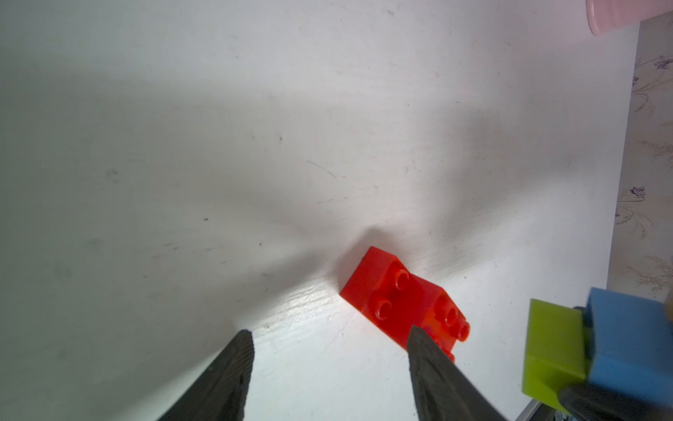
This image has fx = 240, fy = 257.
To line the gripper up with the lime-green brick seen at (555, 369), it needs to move 0.099 m to the right.
